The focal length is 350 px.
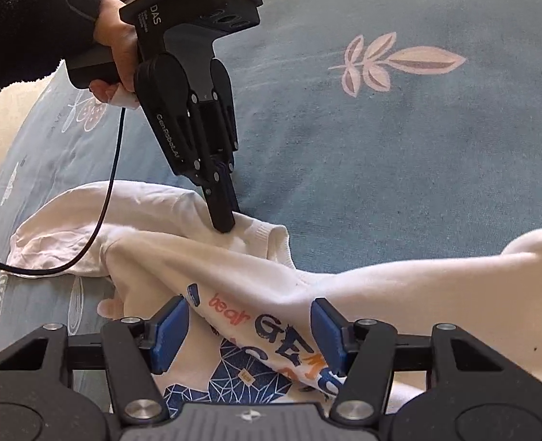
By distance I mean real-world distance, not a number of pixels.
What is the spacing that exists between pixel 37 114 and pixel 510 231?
1190 millimetres

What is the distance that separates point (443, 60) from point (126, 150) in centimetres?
38.7

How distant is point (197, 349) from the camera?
243mm

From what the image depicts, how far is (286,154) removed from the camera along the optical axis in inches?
11.53

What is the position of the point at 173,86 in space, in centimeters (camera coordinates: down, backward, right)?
(-9.3, -23.0, -6.6)

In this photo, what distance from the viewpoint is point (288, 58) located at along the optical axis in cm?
34.6

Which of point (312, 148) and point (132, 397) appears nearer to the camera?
point (132, 397)

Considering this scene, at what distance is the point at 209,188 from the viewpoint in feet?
0.857

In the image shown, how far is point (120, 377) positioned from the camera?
0.217 ft

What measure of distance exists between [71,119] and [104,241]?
1.527 ft

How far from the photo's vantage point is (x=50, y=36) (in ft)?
0.757

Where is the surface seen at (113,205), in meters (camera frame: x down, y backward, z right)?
(-0.015, -0.343, -0.162)

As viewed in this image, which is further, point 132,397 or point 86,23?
point 86,23

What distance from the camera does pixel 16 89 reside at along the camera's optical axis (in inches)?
53.47

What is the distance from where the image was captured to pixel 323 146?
0.275 meters

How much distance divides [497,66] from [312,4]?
0.790 feet

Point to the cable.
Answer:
(106, 201)

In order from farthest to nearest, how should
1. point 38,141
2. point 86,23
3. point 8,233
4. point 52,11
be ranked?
point 38,141
point 8,233
point 86,23
point 52,11
